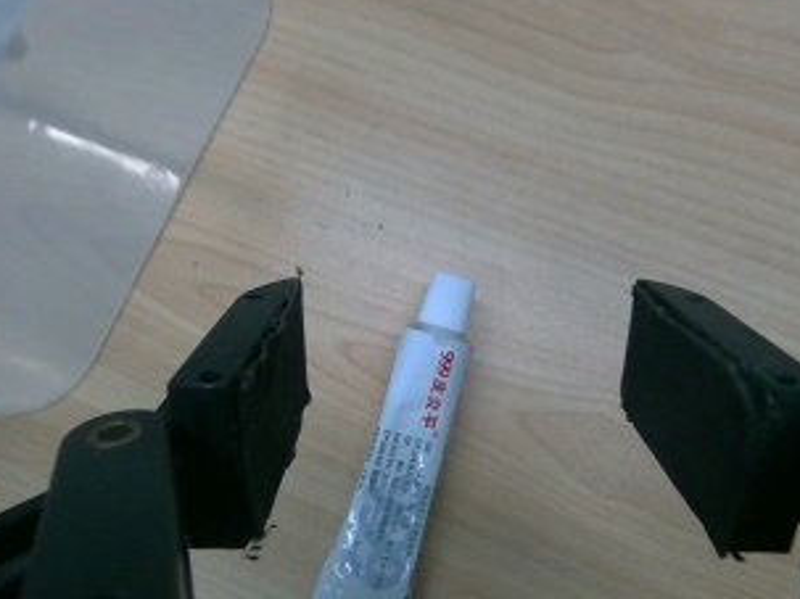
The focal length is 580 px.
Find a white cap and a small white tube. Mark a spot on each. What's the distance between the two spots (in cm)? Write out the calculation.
White cap: pixel (447, 307), depth ≈ 17.1 cm
Small white tube: pixel (373, 560), depth ≈ 15.8 cm
Offset across the image ≈ 7.3 cm
Depth offset = 17.1 − 15.8 = 1.3 cm
Straight-line distance = √(offset across the image² + depth offset²) = √(7.3² + 1.3²) = 7.4 cm
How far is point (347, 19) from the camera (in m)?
0.207
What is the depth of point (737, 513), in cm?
7.1
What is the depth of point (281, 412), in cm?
8.5
